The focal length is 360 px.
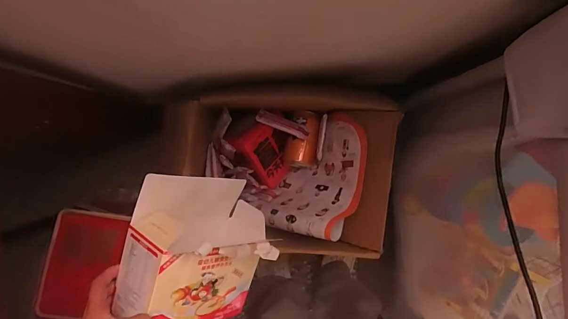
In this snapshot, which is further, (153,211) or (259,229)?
(259,229)

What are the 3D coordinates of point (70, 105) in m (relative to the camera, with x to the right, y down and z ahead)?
(-0.504, -0.128, 0.850)

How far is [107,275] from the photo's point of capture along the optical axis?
0.429 meters

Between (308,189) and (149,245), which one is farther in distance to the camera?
(308,189)

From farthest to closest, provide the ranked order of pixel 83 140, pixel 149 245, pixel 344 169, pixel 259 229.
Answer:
pixel 83 140, pixel 344 169, pixel 259 229, pixel 149 245

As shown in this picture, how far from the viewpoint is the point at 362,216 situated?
0.642 metres

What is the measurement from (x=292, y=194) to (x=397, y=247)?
0.348m

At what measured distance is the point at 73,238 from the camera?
2.660 ft

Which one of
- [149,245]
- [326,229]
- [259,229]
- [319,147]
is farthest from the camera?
[319,147]

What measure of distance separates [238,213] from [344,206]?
0.199 meters

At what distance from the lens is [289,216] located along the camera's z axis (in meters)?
0.670

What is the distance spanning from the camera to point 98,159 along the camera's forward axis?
96.5 centimetres

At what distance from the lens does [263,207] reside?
2.404 feet

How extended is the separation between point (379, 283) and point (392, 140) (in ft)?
1.522

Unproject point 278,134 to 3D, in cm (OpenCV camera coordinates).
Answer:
(-1.1, -5.2, 76.3)

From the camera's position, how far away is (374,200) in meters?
0.634

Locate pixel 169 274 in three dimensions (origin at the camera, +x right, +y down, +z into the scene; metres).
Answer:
(-0.130, 0.131, 0.410)

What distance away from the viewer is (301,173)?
779mm

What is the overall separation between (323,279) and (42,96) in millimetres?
760

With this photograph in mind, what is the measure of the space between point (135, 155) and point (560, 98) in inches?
38.74

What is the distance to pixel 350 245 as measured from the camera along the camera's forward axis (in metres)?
0.657

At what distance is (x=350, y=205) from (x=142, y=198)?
0.344 m

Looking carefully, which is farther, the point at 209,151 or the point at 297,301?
the point at 297,301
